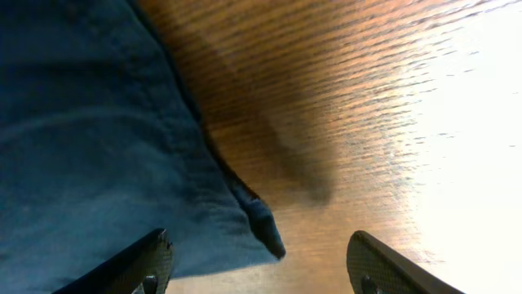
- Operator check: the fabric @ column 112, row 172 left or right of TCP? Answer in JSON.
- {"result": "left"}
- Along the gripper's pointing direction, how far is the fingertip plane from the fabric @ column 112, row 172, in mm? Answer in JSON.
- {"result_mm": 24}
